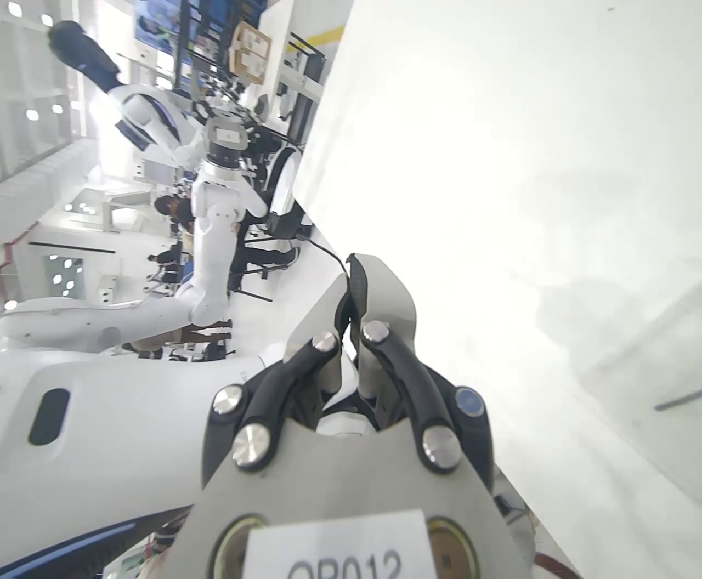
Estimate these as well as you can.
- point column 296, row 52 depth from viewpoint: 206.0 centimetres
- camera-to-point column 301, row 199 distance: 65.9 centimetres
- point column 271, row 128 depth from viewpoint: 249.0 centimetres
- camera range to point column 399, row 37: 39.9 centimetres
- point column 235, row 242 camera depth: 58.2 centimetres
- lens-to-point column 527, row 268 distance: 22.7 centimetres
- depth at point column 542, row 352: 21.2 centimetres
